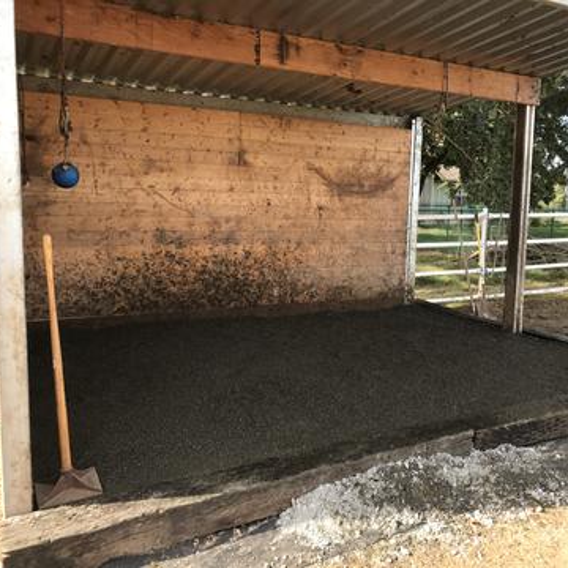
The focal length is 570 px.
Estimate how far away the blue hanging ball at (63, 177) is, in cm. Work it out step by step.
Edge pixels: (50, 175), (80, 175)
Actual size ≈ 19.5 cm
Apparent size = 80 - 50 = 30 px
Distance from the camera = focal length * actual size / apparent size = 570 * 19.5 / 30 = 370.5 cm
